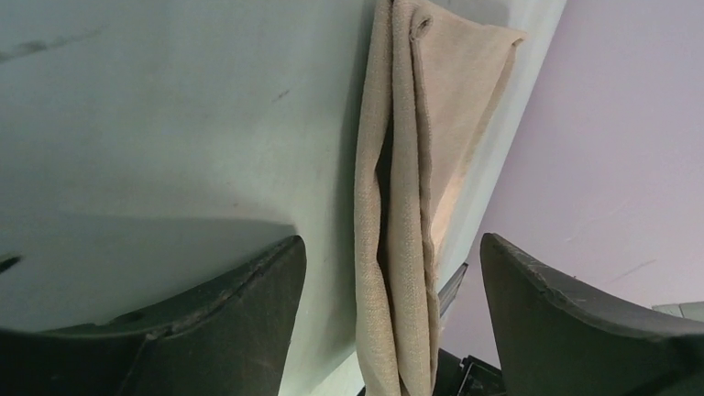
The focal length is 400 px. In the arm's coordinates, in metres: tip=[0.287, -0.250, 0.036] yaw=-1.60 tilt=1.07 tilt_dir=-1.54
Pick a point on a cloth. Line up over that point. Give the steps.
Cloth: at (441, 60)
Spot straight below the gripper: (360, 230)
Error right in the picture ≈ 0.109 m
Error up in the picture ≈ 0.015 m
Picture right, in the arm's axes = (cos(yaw), sin(yaw)) = (cos(-1.60), sin(-1.60)) = (-0.029, -1.000)
Picture up, in the arm's axes = (-sin(yaw), cos(yaw)) = (1.000, -0.029)
Move = error right × picture right + error up × picture up = 0.109 × (-0.029, -1.000) + 0.015 × (1.000, -0.029) = (0.012, -0.109) m
Goal = tip + move = (0.287, -0.250) + (0.012, -0.109) = (0.299, -0.359) m
Length of the move = √(0.012² + (-0.109)²) = 0.110 m
Lined up already (within 0.02 m)? 0.110 ≥ 0.02, so no
